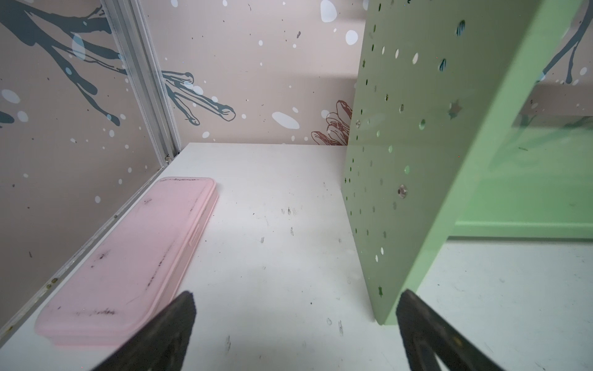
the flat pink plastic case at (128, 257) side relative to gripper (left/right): Left
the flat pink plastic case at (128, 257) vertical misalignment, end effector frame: 2.7 inches down
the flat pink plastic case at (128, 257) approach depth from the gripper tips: 3.7 inches
